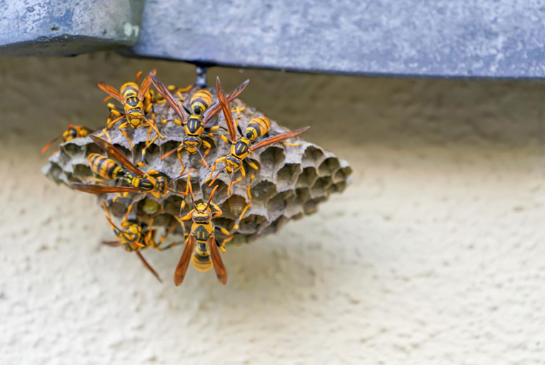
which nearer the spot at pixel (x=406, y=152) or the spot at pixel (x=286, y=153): The spot at pixel (x=286, y=153).
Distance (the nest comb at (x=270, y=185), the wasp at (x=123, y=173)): 3.7 centimetres.
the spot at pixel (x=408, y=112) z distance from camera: 25.4 centimetres.
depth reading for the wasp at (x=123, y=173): 20.9 centimetres.
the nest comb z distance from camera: 21.1 centimetres.
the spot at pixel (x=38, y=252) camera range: 25.1 centimetres.
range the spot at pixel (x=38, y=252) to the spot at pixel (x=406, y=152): 11.6 centimetres.
